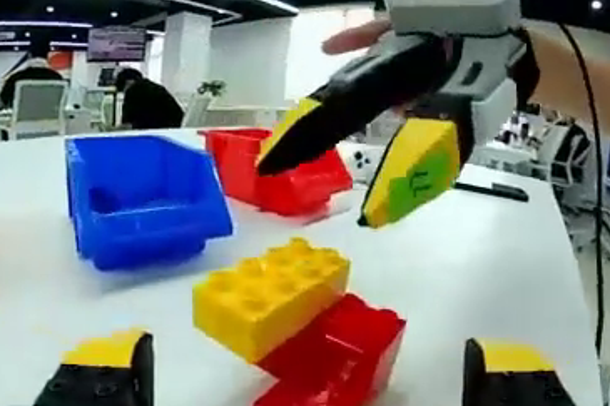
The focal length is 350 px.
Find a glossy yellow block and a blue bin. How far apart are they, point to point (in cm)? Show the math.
Glossy yellow block: pixel (269, 294), depth: about 11.8 cm
Blue bin: pixel (142, 197), depth: about 34.9 cm
Offset across the image: about 15.3 cm
Depth offset = 34.9 - 11.8 = 23.1 cm
Total distance = sqrt(offset across the image^2 + depth offset^2) = sqrt(15.3^2 + 23.1^2) = 27.7 cm
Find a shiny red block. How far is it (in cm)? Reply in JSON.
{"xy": [331, 376], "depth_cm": 11.5}
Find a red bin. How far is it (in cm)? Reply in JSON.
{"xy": [273, 171], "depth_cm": 17.5}
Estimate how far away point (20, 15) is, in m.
4.26
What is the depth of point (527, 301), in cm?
22.0
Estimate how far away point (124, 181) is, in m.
0.34
